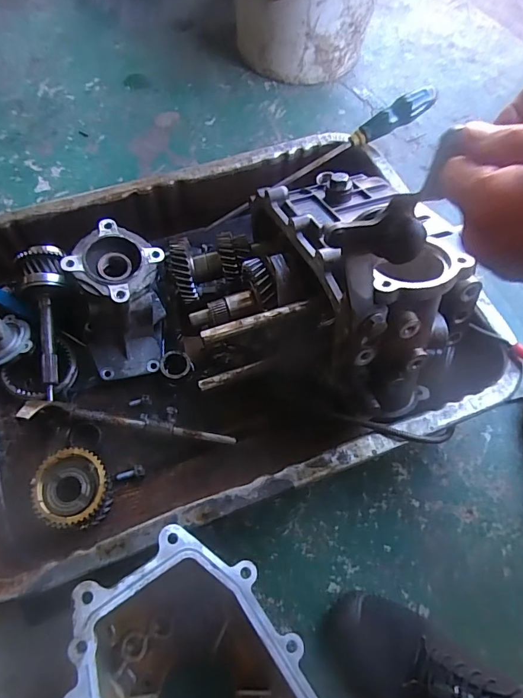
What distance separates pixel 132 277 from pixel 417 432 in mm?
356

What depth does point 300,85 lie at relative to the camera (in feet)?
2.798

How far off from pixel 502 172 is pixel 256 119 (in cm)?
68.7

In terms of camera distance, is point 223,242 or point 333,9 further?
point 333,9

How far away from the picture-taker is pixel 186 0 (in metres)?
0.944

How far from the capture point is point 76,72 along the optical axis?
2.645 feet

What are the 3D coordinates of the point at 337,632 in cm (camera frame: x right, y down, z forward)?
(7.9, 30.0, 46.4)

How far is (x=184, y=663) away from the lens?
42.2 cm

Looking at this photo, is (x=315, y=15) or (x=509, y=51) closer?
(x=315, y=15)

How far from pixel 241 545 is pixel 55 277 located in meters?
0.401

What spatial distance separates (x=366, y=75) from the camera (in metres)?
0.879

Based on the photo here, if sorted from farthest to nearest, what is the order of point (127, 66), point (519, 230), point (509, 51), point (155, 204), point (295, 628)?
point (509, 51) → point (127, 66) → point (155, 204) → point (295, 628) → point (519, 230)

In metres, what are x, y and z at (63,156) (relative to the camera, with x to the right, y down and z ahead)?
(-0.336, -0.323, 0.717)

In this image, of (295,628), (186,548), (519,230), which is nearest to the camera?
(519,230)

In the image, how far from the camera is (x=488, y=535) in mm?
531

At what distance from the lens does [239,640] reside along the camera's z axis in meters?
0.434

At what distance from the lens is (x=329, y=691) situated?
1.472 ft

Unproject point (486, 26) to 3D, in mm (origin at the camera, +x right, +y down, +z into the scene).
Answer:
(470, -680, 979)

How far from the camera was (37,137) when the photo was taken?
0.727 meters

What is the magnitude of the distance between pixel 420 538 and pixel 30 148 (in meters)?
0.824

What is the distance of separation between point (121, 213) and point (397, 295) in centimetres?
39.9

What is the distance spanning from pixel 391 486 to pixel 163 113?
0.715m

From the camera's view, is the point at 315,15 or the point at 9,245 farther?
the point at 315,15
